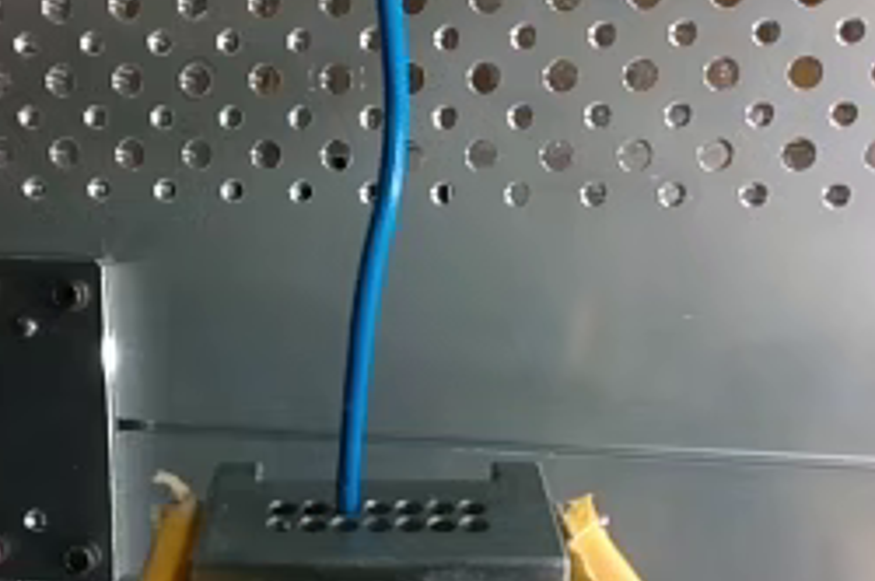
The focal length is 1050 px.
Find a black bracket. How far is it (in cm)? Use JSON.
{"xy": [33, 418], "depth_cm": 31.8}
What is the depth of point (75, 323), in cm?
30.9
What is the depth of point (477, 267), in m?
0.29
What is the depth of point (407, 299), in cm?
29.5
